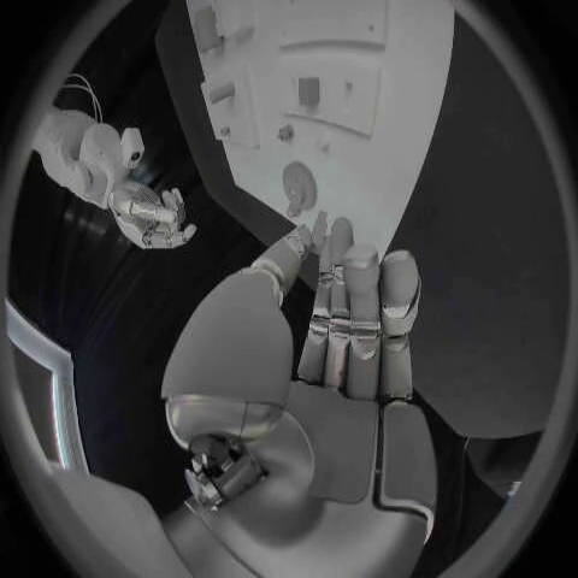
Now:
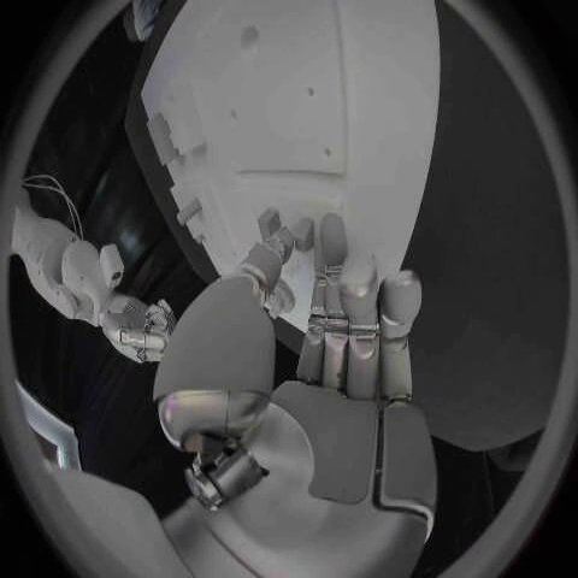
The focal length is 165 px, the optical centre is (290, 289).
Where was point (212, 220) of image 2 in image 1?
[243, 104]
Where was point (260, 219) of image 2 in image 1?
[301, 78]
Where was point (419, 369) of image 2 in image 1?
[433, 295]
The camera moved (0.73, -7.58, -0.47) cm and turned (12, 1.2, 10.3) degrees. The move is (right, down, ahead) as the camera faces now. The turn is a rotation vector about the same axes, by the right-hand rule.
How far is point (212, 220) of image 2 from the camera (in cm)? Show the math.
In image 1: (243, 104)
Lens distortion: too large to triangulate
Estimated depth ≈ 21.2 cm
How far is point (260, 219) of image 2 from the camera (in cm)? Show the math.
In image 1: (301, 78)
Lens distortion: too large to triangulate
Estimated depth ≈ 12.8 cm
